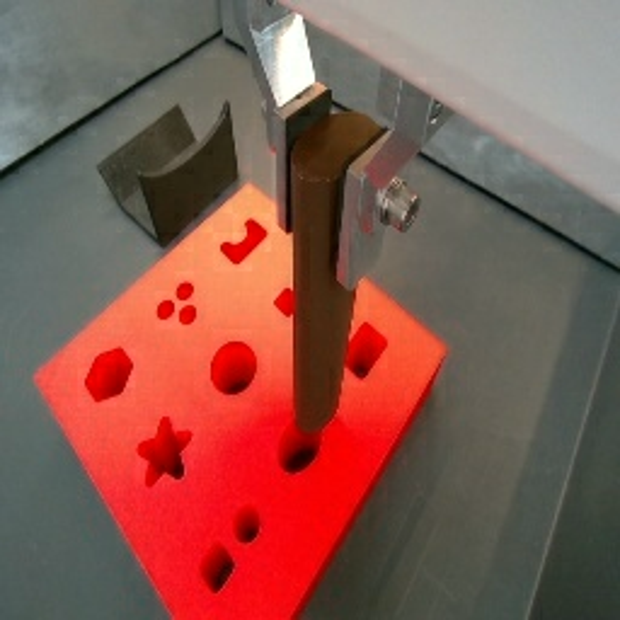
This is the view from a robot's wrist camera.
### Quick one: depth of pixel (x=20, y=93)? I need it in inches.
Looks like 18.5 inches.

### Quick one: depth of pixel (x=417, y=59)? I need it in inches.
Looks like 3.0 inches.

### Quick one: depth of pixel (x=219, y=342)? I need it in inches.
Looks like 11.8 inches.

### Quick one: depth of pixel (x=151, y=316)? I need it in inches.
Looks like 12.2 inches.

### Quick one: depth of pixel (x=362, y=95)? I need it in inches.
Looks like 20.2 inches.

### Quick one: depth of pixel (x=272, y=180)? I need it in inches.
Looks like 18.2 inches.

